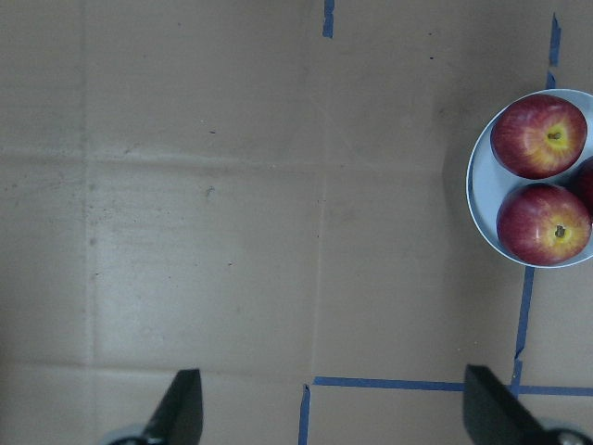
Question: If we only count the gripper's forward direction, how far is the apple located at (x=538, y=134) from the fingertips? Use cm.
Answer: 23.8

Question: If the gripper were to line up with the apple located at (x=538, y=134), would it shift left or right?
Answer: right

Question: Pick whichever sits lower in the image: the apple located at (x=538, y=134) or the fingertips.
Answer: the fingertips

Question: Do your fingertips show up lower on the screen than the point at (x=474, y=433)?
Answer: no

